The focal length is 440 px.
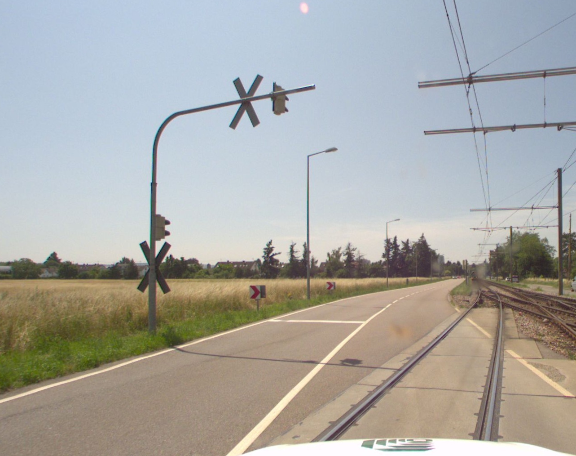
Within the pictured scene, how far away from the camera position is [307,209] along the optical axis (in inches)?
997

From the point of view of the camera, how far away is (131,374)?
7484 mm

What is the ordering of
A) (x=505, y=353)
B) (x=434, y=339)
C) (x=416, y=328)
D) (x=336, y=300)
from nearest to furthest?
(x=505, y=353) < (x=434, y=339) < (x=416, y=328) < (x=336, y=300)

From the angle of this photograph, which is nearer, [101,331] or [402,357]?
[402,357]

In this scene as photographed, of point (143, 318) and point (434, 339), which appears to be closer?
point (434, 339)

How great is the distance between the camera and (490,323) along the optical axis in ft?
42.1

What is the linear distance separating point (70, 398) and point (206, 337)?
5.40 m

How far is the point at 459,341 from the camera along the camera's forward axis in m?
9.57

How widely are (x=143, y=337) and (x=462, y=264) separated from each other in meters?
45.0

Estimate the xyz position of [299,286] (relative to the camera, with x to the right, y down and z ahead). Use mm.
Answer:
(874, 3516, 26795)

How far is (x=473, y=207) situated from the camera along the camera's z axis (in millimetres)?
36091

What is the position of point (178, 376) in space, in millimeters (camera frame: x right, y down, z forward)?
(-1654, 2349, 7337)

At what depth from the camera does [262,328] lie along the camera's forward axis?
1330cm

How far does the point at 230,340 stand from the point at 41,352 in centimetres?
363

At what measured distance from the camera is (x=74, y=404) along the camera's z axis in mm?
5926

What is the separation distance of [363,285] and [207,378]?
3782 centimetres

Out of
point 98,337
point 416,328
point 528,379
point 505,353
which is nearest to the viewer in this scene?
point 528,379

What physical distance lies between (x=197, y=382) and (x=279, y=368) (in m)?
1.33

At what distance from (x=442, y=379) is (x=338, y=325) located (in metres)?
7.58

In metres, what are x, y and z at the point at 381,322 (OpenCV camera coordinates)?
(3.12, 3.08, 13.99)

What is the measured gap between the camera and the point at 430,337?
406 inches

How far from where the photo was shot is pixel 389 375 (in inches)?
258

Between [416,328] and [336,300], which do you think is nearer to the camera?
[416,328]
